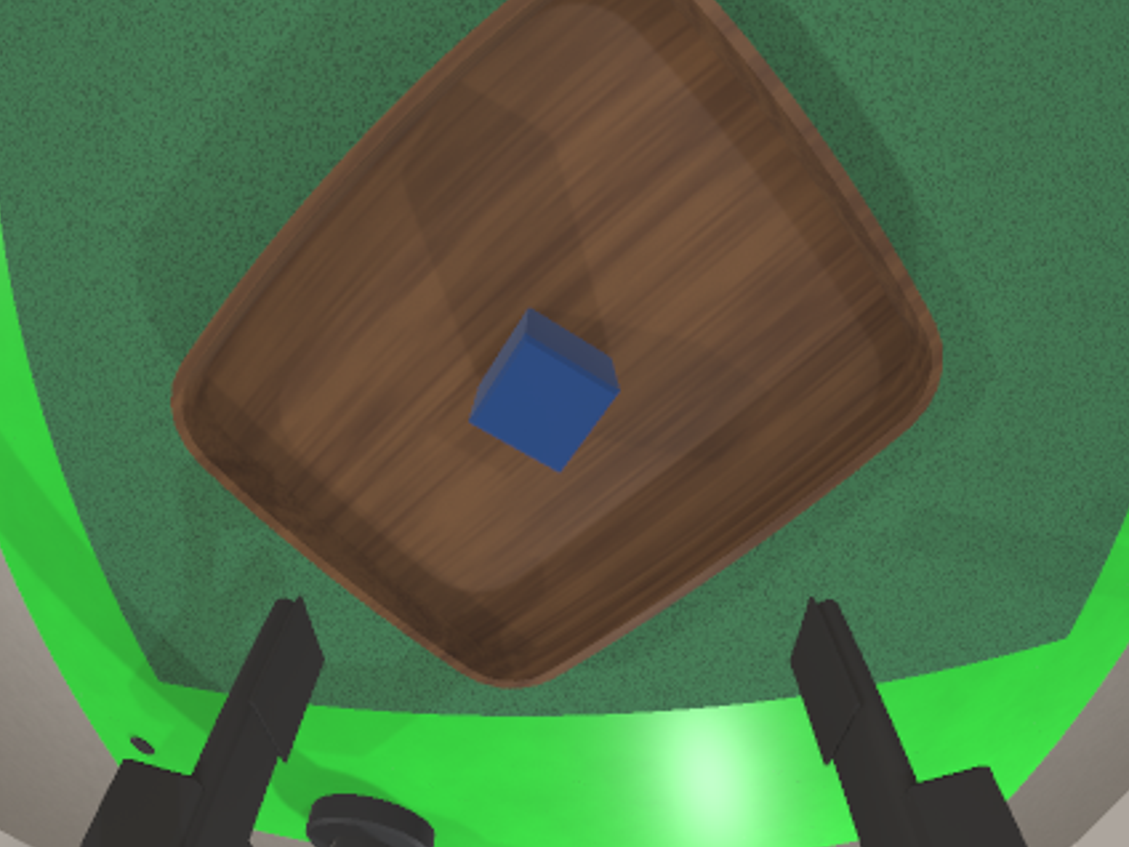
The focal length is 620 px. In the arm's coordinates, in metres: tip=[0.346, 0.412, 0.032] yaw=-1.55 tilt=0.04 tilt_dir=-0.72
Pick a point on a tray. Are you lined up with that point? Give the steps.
Tray: at (613, 238)
Where the gripper would land: (553, 467)
Error right in the picture ≈ 0.020 m
Error up in the picture ≈ 0.066 m
Picture right, in the arm's axes = (cos(yaw), sin(yaw)) = (cos(-1.55), sin(-1.55)) = (0.021, -1.000)
Picture up, in the arm's axes = (-sin(yaw), cos(yaw)) = (1.000, 0.021)
Move = error right × picture right + error up × picture up = 0.020 × (0.021, -1.000) + 0.066 × (1.000, 0.021) = (0.066, -0.019) m
New position = tip + move = (0.346, 0.412) + (0.066, -0.019) = (0.412, 0.393) m
Length of the move = √(0.066² + (-0.019)²) = 0.069 m
Lined up (within 0.02 m)? 0.069 ≥ 0.02, so no
